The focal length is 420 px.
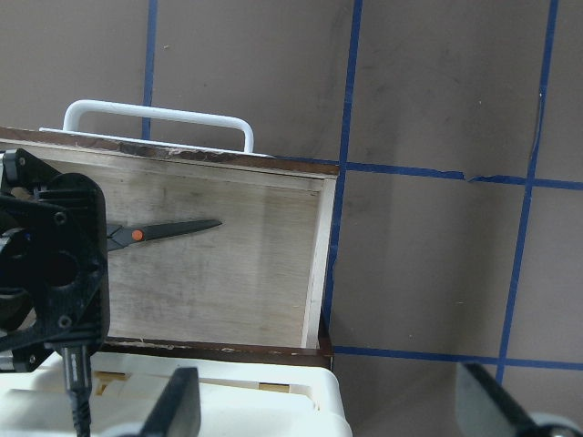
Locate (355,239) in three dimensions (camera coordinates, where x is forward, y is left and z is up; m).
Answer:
(0.533, -0.079, -0.025)

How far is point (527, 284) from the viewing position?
0.542 meters

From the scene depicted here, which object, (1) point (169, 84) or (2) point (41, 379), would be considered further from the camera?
(1) point (169, 84)

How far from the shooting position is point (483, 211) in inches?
20.87

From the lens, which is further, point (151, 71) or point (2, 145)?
point (151, 71)

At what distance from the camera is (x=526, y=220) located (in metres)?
0.532

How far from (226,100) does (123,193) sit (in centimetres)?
17.9

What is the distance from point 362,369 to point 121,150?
40.1cm

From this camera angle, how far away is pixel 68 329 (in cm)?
23.2

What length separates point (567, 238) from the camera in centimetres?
53.5

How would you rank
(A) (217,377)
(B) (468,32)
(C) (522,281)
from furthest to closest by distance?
1. (C) (522,281)
2. (B) (468,32)
3. (A) (217,377)

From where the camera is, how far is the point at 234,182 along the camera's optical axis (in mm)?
409

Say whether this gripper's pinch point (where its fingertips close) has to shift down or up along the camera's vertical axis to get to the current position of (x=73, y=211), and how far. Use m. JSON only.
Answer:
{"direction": "up", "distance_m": 0.063}

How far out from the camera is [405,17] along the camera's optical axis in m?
0.502

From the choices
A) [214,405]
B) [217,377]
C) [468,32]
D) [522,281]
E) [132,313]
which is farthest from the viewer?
[522,281]

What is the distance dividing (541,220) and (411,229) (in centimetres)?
16.5

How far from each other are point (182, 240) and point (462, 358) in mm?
393

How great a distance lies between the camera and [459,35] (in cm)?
50.5

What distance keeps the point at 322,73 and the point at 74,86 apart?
0.982 ft

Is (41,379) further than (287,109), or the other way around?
(287,109)

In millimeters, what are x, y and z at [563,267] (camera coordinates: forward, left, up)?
(540, -347, -60)

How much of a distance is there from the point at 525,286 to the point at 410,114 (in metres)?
0.266

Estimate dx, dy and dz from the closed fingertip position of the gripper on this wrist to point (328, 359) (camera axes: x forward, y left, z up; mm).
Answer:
(172, -16, -52)

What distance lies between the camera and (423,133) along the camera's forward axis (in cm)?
51.8

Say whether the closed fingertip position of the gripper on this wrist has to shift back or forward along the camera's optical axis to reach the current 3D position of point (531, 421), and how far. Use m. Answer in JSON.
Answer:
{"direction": "back", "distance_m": 0.049}

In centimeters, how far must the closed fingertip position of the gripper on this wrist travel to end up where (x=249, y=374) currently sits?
16.8

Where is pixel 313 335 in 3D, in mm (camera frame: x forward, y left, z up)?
(365, -18, -100)
